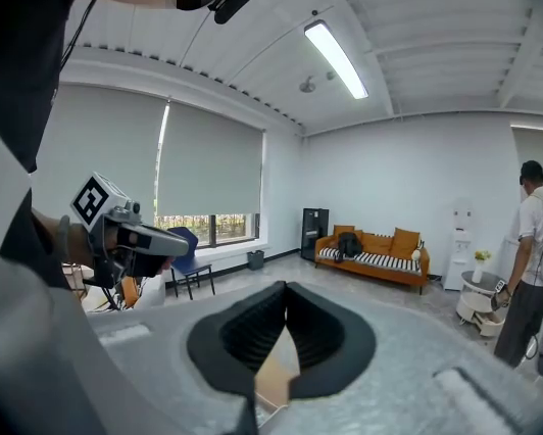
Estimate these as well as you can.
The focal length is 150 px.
Prompt: Pixel <382, 93> and pixel <294, 271>: distance? Give it in feet. Number only.
Response: 10.4

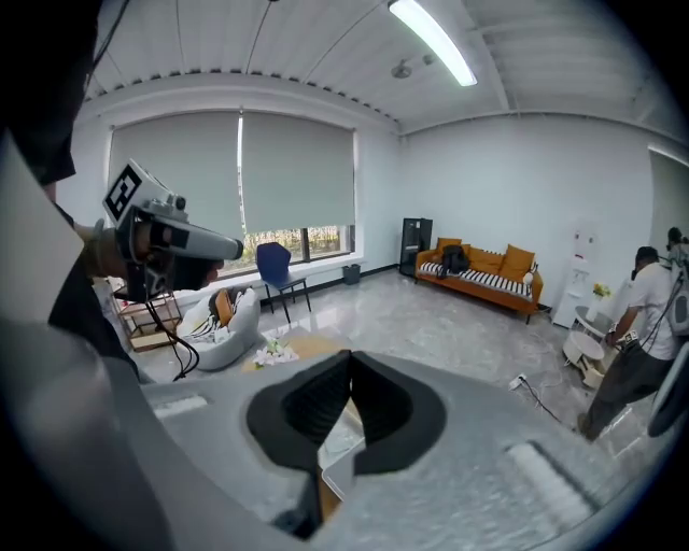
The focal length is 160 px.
Prompt: Pixel <292, 259> and pixel <379, 173>: distance? Give it in feet. Number only.
Response: 7.0

